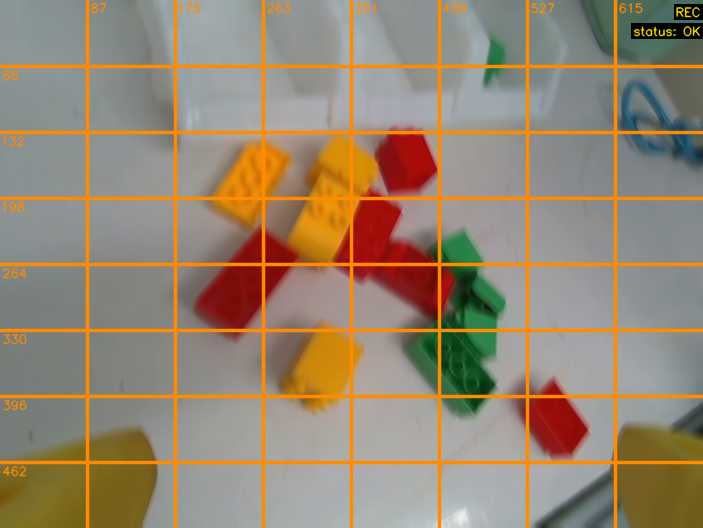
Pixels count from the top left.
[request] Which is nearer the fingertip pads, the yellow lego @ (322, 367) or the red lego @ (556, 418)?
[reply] The yellow lego.
